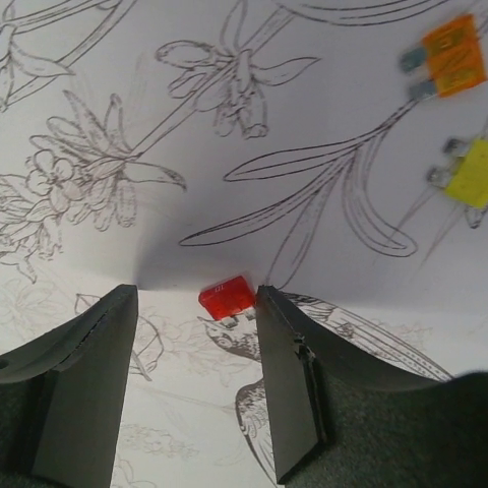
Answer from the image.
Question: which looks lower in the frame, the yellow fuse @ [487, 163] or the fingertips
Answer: The fingertips.

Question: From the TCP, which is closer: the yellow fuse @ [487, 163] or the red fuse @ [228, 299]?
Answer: The red fuse.

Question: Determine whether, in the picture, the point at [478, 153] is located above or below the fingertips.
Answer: Above.

